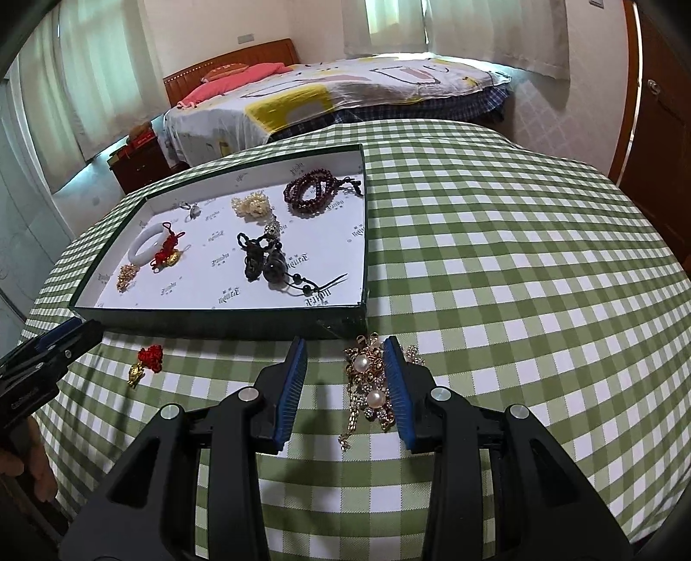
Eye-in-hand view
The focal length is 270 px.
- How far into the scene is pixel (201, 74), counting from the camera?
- 160.1 cm
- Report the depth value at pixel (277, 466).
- 11.1 cm
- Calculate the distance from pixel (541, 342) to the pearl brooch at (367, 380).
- 11.3 cm
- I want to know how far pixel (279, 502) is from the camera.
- 9.7 cm
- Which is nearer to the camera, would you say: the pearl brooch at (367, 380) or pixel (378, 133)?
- the pearl brooch at (367, 380)
